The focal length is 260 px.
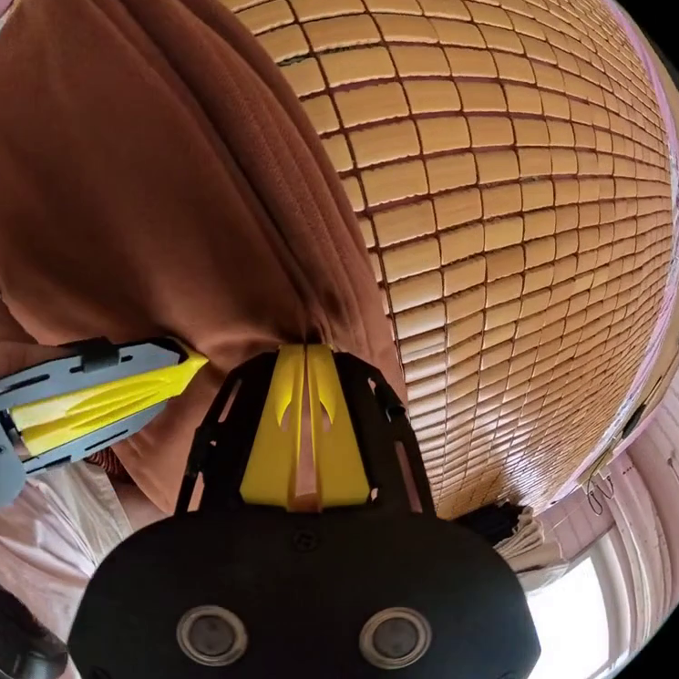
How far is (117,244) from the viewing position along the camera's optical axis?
0.096 m

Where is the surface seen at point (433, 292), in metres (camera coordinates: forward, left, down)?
(0.166, -0.064, -0.031)

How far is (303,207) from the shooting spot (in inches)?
4.51

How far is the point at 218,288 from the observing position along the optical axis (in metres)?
0.124

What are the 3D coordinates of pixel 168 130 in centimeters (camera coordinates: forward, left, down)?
(7.9, 7.8, -10.1)

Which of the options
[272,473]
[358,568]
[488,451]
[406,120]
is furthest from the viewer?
[488,451]

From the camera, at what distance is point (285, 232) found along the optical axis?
119mm

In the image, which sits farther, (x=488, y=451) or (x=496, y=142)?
(x=488, y=451)

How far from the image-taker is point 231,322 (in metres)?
0.132

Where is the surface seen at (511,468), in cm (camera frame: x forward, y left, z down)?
(36.6, -31.0, 22.2)

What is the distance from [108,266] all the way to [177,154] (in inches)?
2.84

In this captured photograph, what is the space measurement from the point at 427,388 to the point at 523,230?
0.487 feet

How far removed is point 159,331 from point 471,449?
357 millimetres

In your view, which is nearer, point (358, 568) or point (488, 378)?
point (358, 568)

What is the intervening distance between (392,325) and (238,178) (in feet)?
0.425

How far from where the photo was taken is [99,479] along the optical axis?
22.5 cm

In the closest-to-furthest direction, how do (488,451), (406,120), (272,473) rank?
(272,473)
(406,120)
(488,451)

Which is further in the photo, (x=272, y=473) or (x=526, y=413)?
(x=526, y=413)

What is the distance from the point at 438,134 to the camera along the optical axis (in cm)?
11.2

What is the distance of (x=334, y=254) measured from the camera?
13.0 cm

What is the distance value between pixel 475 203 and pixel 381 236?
68 millimetres

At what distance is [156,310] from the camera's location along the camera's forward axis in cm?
11.8

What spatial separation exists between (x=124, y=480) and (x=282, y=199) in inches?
17.17
